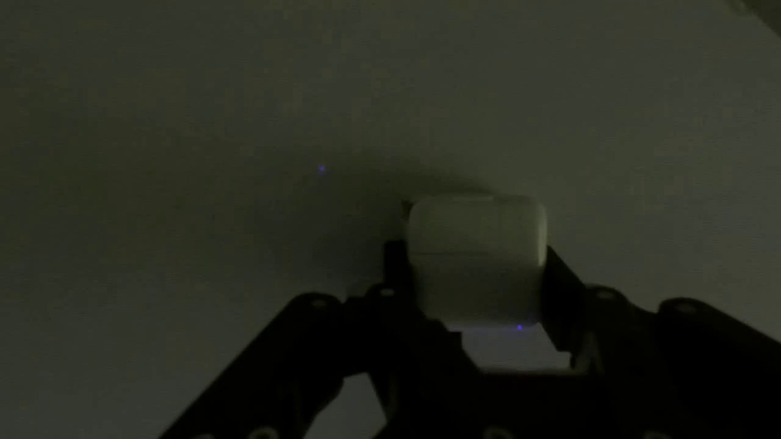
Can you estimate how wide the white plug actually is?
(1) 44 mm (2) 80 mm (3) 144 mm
(1)
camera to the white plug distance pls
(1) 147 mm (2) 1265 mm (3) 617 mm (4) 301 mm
(1)
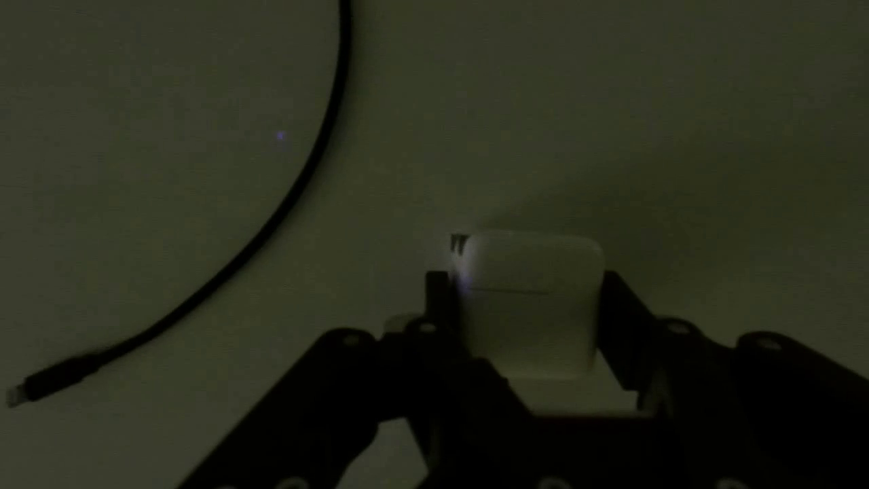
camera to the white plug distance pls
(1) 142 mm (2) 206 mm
(1)
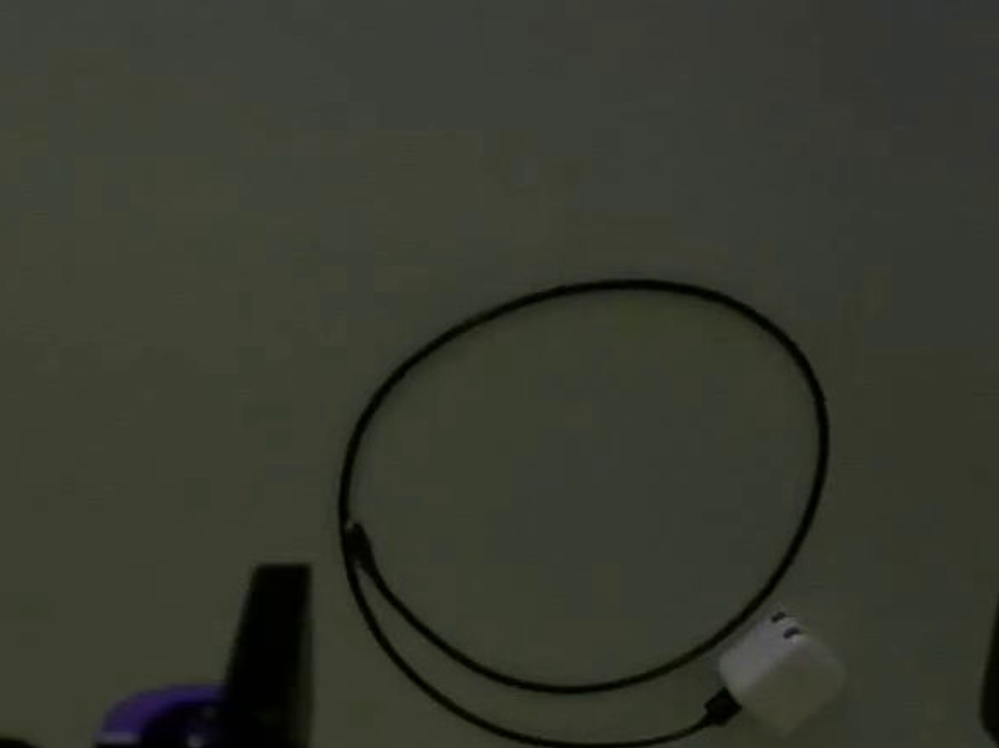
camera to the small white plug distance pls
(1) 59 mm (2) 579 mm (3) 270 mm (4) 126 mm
(2)
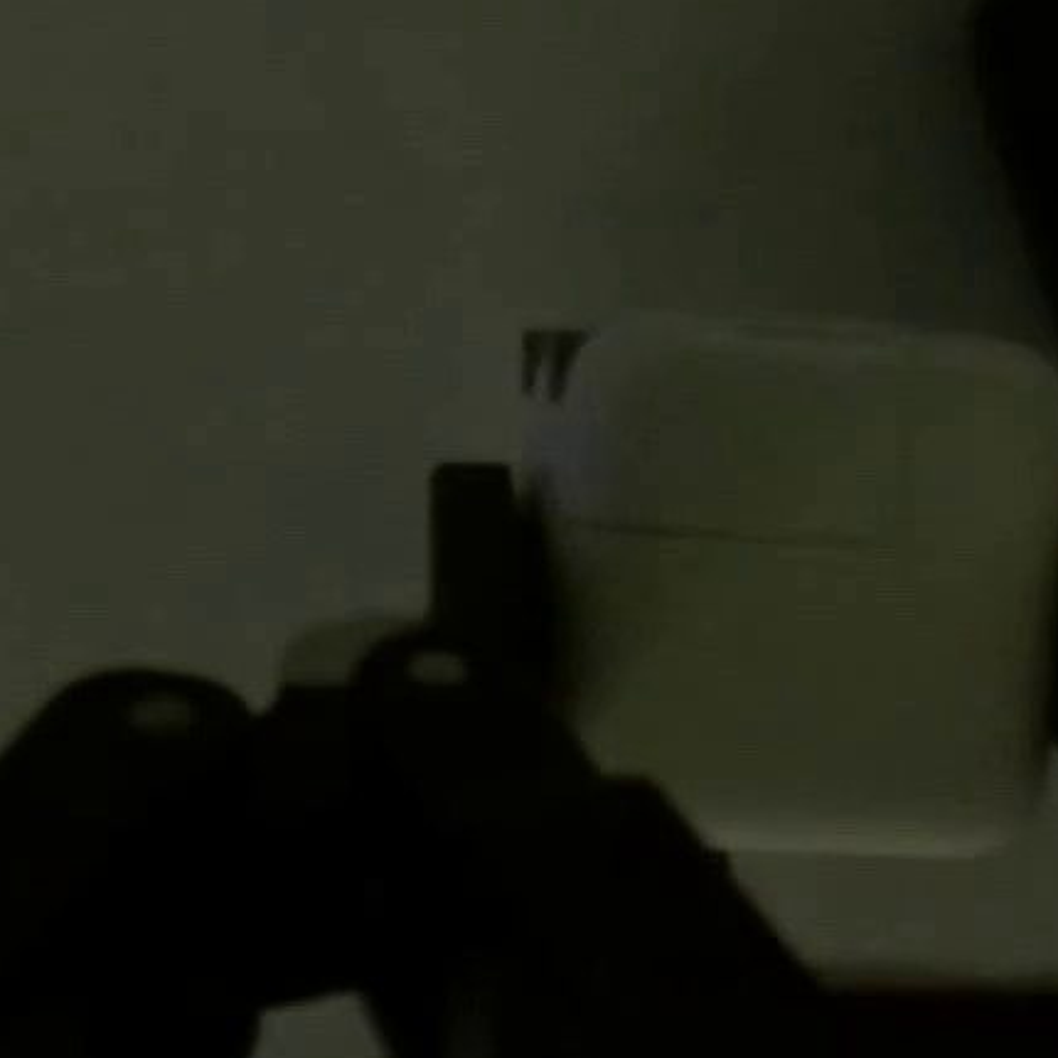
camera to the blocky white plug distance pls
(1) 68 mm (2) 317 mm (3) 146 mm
(3)
